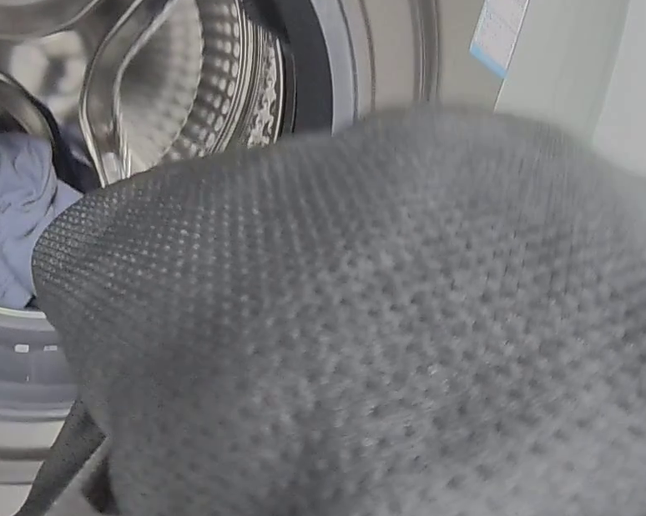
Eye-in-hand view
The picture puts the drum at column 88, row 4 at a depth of 0.332m.
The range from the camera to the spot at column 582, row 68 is 1.700m.
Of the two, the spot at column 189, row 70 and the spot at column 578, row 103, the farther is the spot at column 578, row 103.
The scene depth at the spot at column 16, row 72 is 0.331m.
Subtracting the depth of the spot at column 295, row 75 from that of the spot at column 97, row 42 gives 0.111m.
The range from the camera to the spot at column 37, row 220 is 0.307m.
